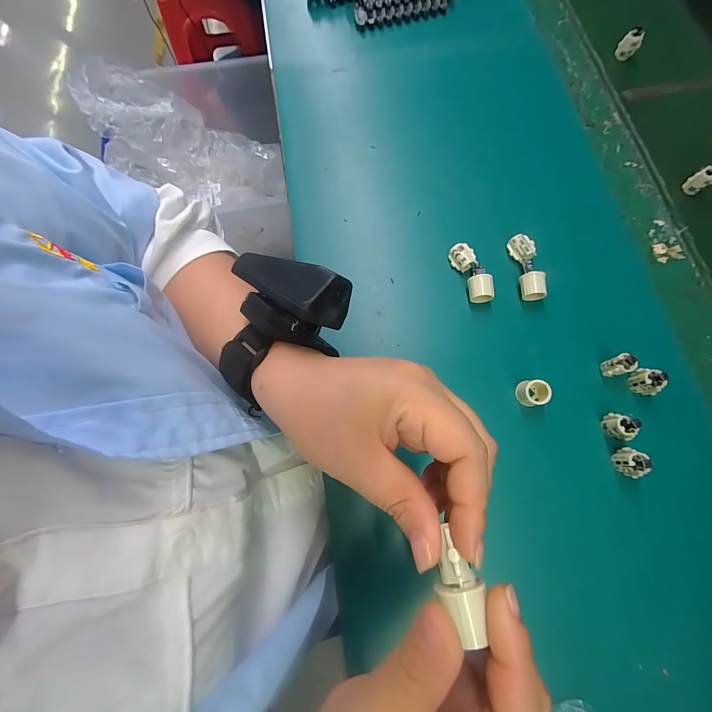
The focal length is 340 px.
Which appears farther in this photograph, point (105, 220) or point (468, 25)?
point (468, 25)

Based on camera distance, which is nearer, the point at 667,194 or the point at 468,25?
the point at 667,194

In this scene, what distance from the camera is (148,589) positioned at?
0.141m

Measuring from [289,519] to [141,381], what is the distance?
155 mm

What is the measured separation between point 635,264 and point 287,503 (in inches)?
14.09

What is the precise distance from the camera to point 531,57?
0.356m

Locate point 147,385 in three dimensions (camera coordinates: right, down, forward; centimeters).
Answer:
(-9.1, 1.3, 15.0)

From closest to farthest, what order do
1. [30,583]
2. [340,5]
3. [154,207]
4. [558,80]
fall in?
[30,583] → [154,207] → [558,80] → [340,5]

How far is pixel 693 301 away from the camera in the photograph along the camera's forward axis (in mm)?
290

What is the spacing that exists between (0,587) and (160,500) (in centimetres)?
5.2

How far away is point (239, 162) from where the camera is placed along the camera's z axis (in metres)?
0.793

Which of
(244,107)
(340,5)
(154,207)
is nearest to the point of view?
(154,207)

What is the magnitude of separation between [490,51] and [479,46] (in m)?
0.014

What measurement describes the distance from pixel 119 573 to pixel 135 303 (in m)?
0.122

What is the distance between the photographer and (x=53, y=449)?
0.398 feet

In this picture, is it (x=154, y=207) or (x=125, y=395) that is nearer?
(x=125, y=395)

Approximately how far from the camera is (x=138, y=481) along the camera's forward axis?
14.1cm

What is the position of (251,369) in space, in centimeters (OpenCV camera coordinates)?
(-5.7, 0.8, 18.7)

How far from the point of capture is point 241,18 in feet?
3.246

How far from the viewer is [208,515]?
0.157 meters

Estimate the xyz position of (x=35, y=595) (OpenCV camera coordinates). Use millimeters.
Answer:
(-116, 87, 124)

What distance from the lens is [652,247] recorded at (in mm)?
309

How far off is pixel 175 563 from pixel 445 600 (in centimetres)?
11.3
